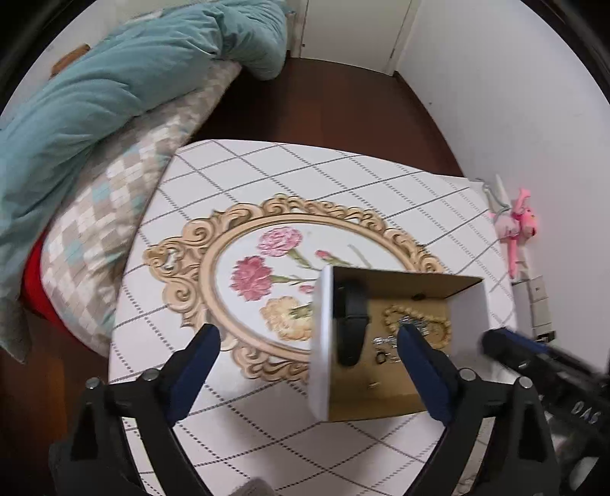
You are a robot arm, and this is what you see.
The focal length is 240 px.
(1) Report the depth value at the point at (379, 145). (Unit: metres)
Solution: 1.053 metres
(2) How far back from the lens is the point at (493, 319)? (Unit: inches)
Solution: 10.2 inches
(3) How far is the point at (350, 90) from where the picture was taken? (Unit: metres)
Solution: 1.283 metres
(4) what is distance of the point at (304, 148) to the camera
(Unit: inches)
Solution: 12.9 inches
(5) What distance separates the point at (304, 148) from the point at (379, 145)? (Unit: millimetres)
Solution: 910 millimetres
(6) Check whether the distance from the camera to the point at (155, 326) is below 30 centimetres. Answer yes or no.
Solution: yes
